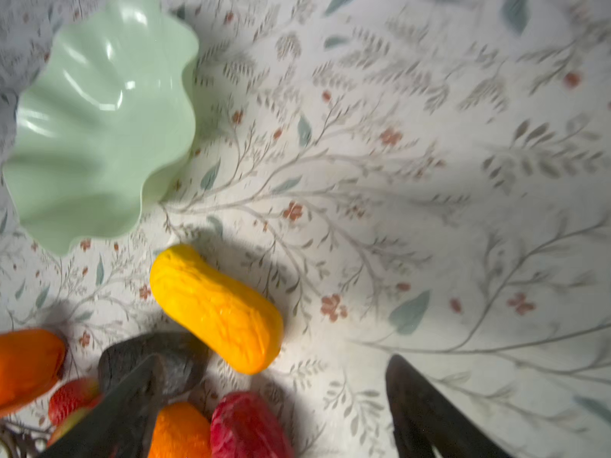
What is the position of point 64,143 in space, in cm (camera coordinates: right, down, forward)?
(-26.4, -8.8, 25.1)

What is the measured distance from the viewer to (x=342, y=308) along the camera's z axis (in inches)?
7.50

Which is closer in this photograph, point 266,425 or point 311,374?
point 266,425

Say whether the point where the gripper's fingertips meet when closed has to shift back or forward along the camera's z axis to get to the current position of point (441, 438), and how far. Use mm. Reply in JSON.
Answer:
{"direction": "back", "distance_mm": 25}

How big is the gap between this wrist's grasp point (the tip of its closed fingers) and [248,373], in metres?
0.081

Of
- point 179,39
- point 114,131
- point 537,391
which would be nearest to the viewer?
point 537,391

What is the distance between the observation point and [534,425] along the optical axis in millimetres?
158

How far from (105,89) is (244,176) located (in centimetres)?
19.8

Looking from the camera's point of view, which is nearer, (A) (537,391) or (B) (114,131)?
(A) (537,391)

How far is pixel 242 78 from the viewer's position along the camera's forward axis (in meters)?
0.244

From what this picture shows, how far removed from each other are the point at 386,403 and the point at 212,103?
0.913 ft

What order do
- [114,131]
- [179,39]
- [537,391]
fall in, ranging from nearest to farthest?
[537,391]
[179,39]
[114,131]

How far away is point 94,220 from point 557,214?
353mm

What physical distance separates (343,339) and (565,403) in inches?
4.61

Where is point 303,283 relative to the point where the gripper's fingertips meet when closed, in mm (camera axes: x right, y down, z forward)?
(9, -10, 105)

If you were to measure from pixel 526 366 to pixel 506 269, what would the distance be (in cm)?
5.1

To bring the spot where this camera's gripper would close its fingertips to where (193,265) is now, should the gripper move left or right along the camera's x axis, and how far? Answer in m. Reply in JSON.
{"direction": "left", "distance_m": 0.071}

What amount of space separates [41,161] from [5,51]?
14.03 inches

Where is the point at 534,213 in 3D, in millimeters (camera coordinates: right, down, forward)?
(137, -9, 173)

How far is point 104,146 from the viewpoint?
0.270m

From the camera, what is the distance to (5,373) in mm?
194

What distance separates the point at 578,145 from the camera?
0.569 feet

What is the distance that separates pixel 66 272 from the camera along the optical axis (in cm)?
26.4

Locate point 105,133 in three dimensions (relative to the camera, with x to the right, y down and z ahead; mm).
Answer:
(-231, -104, 270)

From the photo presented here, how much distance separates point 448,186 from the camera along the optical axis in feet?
0.613

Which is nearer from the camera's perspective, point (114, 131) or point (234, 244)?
point (234, 244)

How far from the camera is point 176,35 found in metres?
0.198
